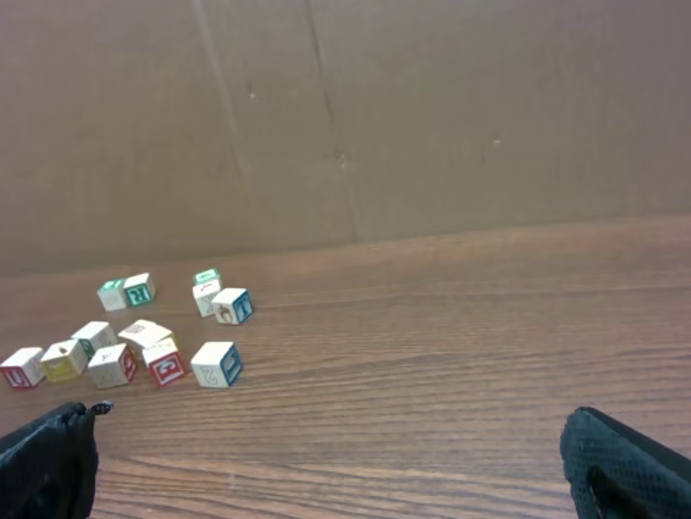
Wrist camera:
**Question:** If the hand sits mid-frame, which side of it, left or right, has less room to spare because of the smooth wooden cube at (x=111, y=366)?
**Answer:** left

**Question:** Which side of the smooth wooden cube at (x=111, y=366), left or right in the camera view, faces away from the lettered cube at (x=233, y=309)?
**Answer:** left

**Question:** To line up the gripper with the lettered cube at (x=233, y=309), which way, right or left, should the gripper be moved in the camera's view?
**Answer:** left

